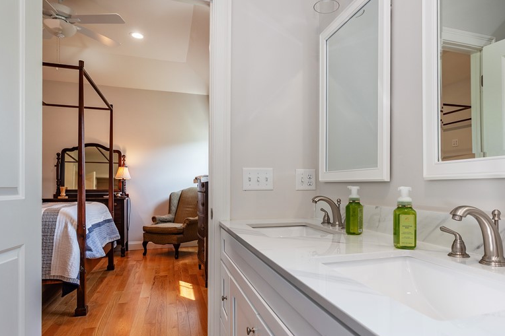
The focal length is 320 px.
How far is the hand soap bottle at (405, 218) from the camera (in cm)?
99.9
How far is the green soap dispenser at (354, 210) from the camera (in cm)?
127.4
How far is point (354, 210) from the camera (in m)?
1.243
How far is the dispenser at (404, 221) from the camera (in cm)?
99.9
